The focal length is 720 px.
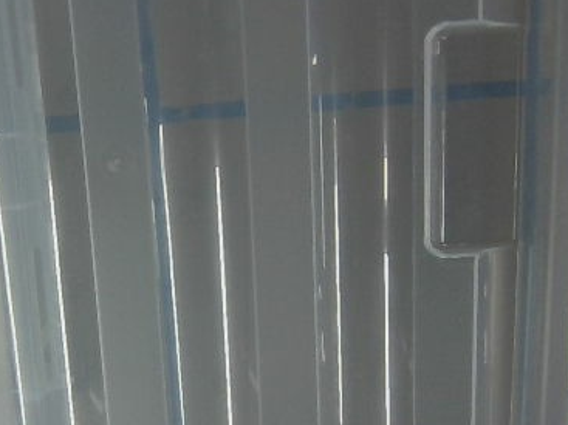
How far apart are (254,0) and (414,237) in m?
0.18

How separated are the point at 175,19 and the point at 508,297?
0.28m

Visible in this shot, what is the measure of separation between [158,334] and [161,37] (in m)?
0.19

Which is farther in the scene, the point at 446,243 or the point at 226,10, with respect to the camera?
the point at 446,243

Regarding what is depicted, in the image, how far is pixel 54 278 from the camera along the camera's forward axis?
44.8cm

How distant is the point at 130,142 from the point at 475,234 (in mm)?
228

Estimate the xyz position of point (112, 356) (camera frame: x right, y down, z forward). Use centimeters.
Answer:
(-11.3, 9.4, 46.0)

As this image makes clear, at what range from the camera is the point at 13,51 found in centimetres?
42.7

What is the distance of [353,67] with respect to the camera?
1.493ft

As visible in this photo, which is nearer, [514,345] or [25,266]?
[25,266]

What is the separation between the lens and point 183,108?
44.6cm

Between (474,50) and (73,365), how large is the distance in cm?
32.2

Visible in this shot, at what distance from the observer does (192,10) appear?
439 millimetres

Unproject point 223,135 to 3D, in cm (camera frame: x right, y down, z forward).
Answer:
(-3.8, -4.8, 45.1)

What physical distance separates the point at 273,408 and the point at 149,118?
20.8 cm

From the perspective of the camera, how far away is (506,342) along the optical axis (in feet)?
1.61

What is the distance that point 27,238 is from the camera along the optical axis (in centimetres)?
44.2

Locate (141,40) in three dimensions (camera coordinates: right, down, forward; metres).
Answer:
(-0.086, -0.104, 0.437)

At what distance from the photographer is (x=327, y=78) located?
1.490 ft

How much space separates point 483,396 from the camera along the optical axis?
0.49 metres

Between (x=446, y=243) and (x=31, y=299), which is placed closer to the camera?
(x=31, y=299)
